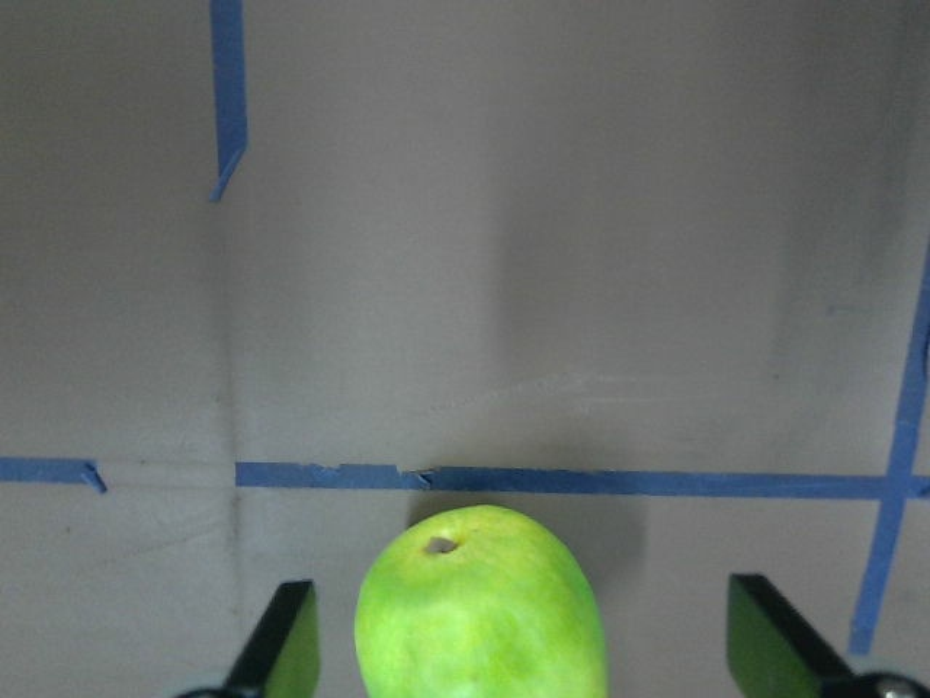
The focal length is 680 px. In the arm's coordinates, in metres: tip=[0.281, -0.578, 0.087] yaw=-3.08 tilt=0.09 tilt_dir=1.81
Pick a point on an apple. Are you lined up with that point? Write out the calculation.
Apple: pixel (475, 607)
Where the gripper would land: (496, 456)
Gap right in the picture ≈ -0.009 m
Gap up in the picture ≈ -0.025 m
Picture right, in the arm's axes = (cos(yaw), sin(yaw)) = (cos(-3.08), sin(-3.08)) = (-0.998, -0.062)
Picture up, in the arm's axes = (-sin(yaw), cos(yaw)) = (0.062, -0.998)
Move = gap right × picture right + gap up × picture up = -0.009 × (-0.998, -0.062) + (-0.025) × (0.062, -0.998) = (0.007, 0.026) m
Goal = tip + move = (0.281, -0.578) + (0.007, 0.026) = (0.288, -0.552) m
Length of the move = √(0.007² + 0.026²) = 0.027 m
Lined up (within 0.02 m)? 0.027 ≥ 0.02, so no
